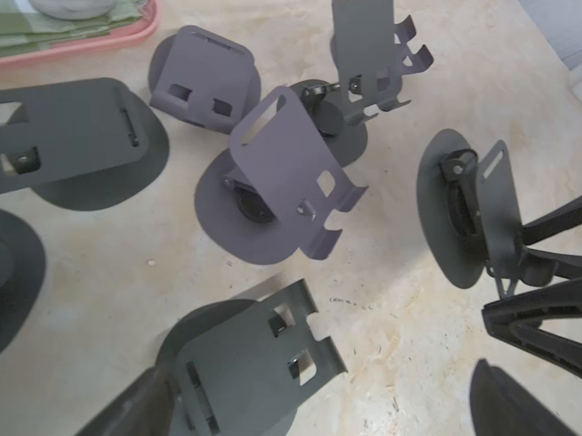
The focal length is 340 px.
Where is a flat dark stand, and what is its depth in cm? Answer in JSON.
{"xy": [55, 134], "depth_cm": 18.9}
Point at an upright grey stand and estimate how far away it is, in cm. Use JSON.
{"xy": [363, 39], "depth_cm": 23.1}
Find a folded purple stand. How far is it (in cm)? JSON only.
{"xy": [202, 82], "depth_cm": 24.3}
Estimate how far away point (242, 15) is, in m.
0.309
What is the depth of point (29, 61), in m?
0.209
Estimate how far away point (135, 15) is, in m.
0.243
